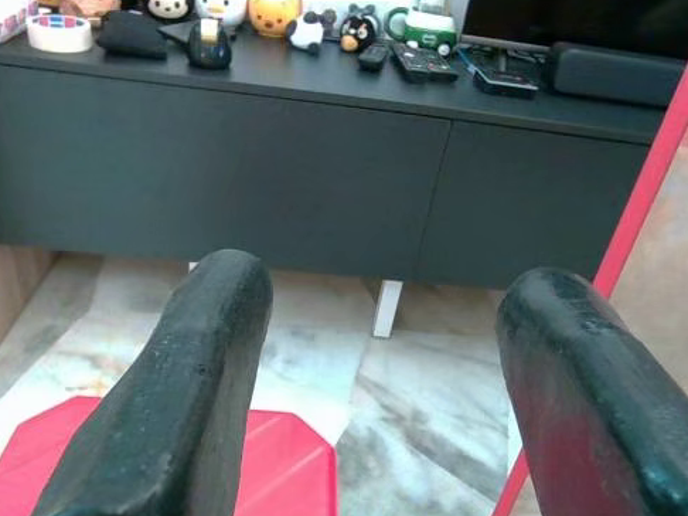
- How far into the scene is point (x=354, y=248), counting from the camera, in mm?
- About 1012mm.
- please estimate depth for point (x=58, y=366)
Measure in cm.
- About 104.7cm.
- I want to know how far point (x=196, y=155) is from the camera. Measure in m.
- About 0.912m.
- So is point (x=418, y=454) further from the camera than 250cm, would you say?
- No.
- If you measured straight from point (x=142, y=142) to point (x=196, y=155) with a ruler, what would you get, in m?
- About 0.083m.
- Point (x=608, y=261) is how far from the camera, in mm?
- About 310mm.
